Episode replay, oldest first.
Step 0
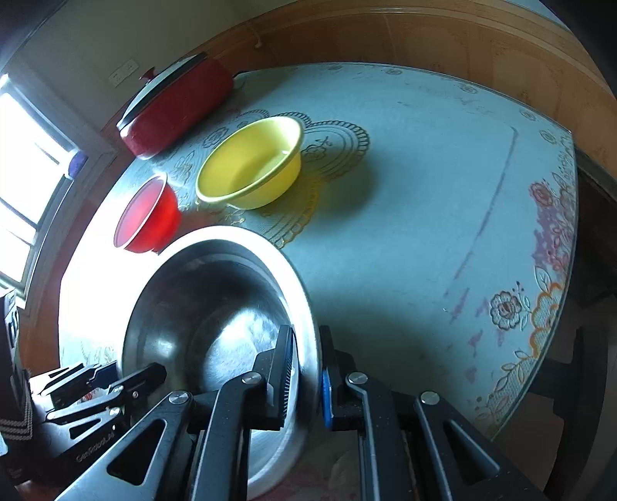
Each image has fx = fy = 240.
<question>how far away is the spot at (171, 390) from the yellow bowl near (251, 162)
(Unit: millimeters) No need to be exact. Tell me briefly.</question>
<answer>Just about 245 millimeters.</answer>
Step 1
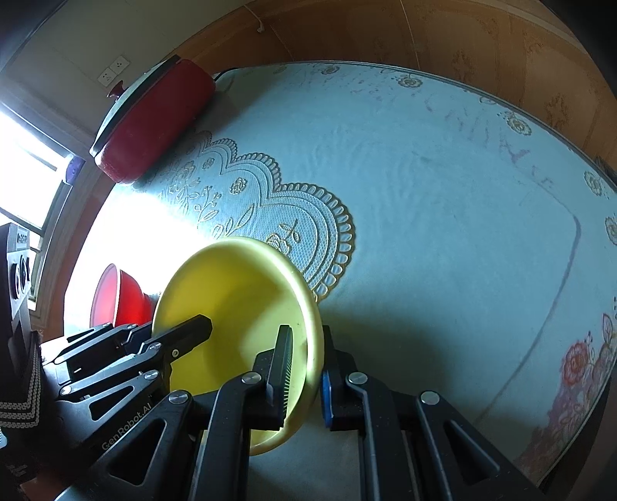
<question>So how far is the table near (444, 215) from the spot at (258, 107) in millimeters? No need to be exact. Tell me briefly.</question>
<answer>I get 287 millimeters.</answer>
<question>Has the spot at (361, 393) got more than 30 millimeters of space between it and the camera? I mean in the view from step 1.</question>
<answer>yes</answer>
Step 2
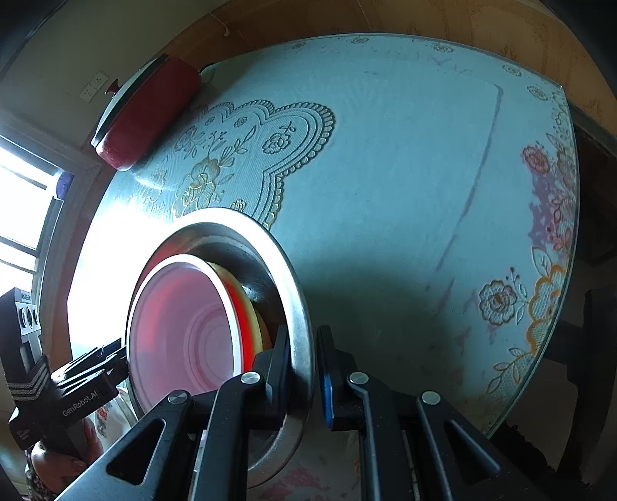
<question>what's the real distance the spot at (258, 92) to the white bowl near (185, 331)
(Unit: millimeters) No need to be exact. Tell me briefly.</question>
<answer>Roughly 318 millimeters.</answer>
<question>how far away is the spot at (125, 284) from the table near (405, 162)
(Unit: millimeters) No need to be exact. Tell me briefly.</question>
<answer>Looks like 389 millimeters.</answer>
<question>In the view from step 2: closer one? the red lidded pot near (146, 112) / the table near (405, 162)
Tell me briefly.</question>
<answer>The table is closer.</answer>
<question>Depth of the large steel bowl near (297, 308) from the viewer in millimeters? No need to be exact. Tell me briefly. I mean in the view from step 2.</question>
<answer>Depth: 99 millimeters.</answer>
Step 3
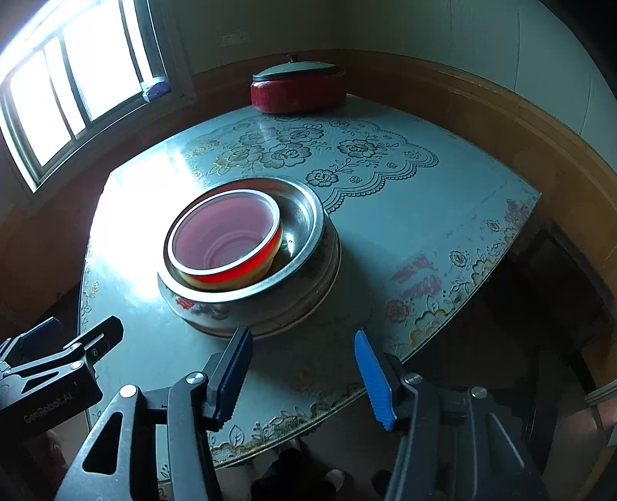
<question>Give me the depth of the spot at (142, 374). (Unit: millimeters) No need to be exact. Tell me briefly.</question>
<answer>Around 217 millimeters.</answer>
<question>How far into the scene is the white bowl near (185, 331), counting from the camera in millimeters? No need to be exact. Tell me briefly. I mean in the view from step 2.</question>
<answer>160 millimeters from the camera.</answer>
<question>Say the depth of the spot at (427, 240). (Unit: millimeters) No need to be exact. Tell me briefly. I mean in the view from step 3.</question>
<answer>It's roughly 291 millimeters from the lens.</answer>
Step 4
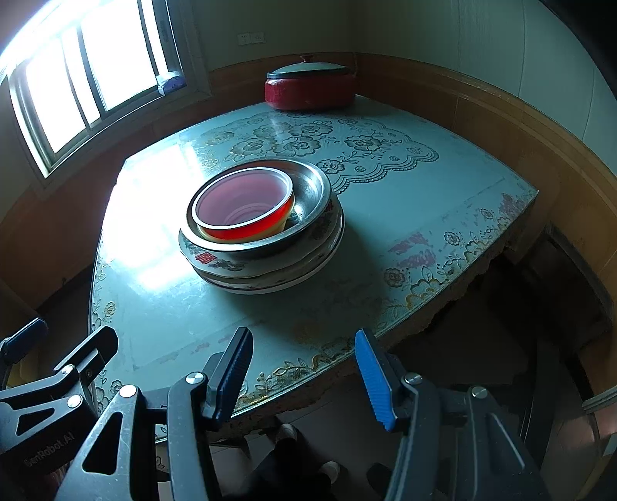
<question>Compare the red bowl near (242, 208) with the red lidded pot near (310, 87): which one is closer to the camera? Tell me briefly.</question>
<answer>The red bowl.</answer>
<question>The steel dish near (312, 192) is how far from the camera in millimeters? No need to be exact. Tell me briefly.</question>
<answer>270 millimeters or so.</answer>
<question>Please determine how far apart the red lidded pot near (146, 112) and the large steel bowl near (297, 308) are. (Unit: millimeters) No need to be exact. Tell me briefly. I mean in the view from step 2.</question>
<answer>516 millimeters</answer>
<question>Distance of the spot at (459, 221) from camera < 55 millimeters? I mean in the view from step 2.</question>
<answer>no</answer>
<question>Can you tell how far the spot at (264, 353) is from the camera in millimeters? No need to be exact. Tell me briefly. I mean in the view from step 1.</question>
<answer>Looks like 98 millimeters.</answer>
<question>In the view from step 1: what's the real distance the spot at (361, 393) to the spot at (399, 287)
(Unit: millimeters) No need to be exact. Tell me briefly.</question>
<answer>approx 78 millimeters</answer>
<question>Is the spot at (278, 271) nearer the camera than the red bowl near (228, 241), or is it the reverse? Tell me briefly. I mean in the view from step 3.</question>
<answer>I'd say the spot at (278, 271).</answer>
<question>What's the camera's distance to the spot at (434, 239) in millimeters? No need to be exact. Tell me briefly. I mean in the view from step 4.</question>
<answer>I'd say 296 millimeters.</answer>
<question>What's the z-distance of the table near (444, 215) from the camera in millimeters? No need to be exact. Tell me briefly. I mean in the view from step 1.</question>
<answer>That's 132 millimeters.</answer>
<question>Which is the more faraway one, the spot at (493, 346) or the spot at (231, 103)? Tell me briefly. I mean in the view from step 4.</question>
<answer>Farther: the spot at (231, 103)</answer>
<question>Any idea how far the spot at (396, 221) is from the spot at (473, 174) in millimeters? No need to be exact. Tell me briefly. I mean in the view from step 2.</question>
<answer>About 70 millimeters.</answer>
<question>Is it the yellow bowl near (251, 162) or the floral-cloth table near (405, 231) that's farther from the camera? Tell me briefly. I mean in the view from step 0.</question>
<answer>The farther one is the yellow bowl.</answer>
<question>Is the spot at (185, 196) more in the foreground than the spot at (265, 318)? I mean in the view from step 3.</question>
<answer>no</answer>
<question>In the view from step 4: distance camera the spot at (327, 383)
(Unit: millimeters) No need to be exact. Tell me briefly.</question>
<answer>Roughly 222 millimeters from the viewpoint.</answer>
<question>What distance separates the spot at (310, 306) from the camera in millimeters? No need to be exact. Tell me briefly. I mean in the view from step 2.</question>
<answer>154 millimeters.</answer>
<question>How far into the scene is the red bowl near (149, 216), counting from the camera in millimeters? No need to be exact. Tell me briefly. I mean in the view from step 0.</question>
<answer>Maybe 206 millimeters.</answer>
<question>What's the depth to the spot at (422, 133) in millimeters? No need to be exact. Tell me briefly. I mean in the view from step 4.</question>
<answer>519 millimeters.</answer>
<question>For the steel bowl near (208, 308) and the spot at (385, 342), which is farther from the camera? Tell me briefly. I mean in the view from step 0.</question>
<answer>That would be the steel bowl near (208, 308).</answer>
